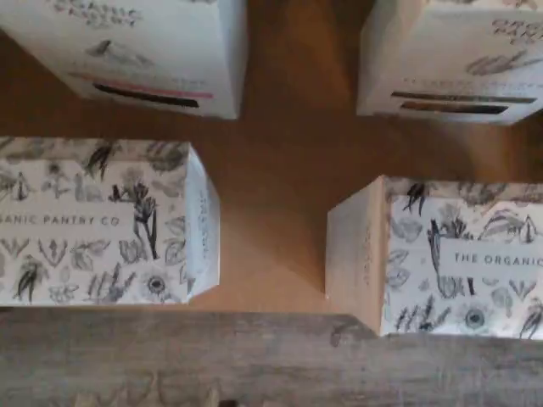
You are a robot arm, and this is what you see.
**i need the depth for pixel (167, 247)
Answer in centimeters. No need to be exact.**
20 cm

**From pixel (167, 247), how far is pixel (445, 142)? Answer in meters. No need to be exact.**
0.27 m

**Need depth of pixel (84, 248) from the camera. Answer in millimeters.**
196 mm

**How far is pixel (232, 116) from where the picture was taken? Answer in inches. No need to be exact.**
15 in

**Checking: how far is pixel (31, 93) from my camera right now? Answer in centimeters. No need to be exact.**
39 cm

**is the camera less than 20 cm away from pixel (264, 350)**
no

